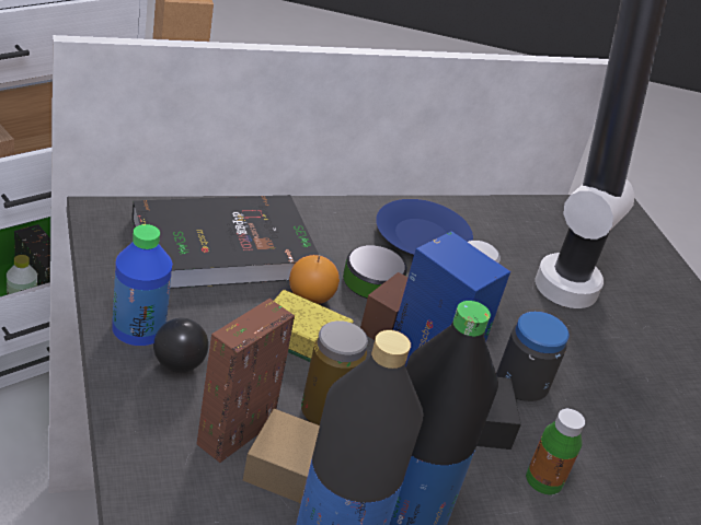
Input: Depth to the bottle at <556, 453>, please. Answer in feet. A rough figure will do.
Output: 4
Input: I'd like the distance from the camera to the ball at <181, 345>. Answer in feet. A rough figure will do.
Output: 4
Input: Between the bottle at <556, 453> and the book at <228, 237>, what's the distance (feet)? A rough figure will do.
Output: 2
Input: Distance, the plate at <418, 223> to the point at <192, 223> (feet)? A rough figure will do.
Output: 1
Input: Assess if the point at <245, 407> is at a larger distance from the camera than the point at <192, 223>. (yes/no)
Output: no
